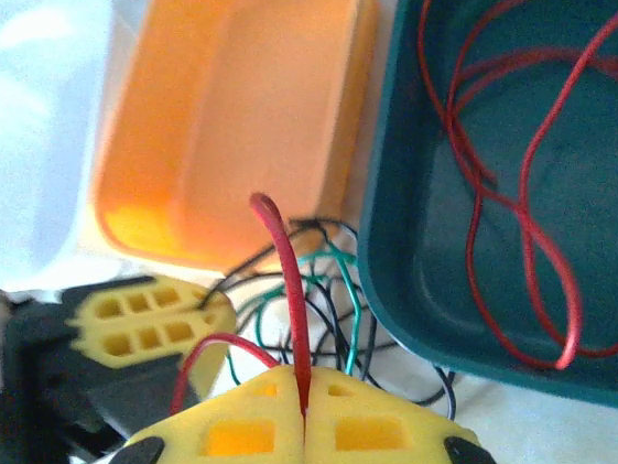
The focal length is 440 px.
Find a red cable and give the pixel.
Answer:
[294, 295]

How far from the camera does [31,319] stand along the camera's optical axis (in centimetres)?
16.1

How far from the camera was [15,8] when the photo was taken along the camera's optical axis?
20.03 inches

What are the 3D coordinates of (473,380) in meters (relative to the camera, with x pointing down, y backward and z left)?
(0.077, -0.225, -0.085)

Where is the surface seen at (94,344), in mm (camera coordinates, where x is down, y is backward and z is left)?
(42, -159, 80)

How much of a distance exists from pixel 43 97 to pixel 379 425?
474 millimetres

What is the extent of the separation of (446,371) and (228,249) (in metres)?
0.16

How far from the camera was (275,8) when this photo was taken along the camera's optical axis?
1.101 ft

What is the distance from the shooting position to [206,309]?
7.38 inches

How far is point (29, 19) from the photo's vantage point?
36.8cm

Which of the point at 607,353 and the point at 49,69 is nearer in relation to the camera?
the point at 607,353

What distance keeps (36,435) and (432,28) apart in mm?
271

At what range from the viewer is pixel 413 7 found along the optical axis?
8.82 inches

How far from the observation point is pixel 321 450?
6.1cm

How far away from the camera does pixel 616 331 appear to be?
20.5 centimetres

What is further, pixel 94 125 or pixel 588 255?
pixel 94 125

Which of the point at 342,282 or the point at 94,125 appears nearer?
the point at 342,282

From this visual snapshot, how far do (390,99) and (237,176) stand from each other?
5.49 inches
